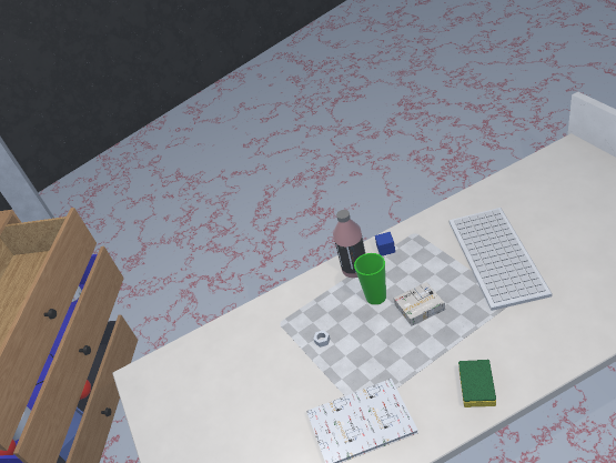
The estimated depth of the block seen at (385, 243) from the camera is 1.50 meters.
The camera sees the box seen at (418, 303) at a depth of 1.36 meters.
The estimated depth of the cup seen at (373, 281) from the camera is 1.35 meters.
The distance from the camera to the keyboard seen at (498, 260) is 1.42 meters.
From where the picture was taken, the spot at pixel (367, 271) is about 1.41 meters away.
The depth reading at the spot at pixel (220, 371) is 1.36 meters.
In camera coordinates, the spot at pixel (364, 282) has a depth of 1.36 meters.
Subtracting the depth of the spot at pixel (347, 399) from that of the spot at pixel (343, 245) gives 0.19 meters.
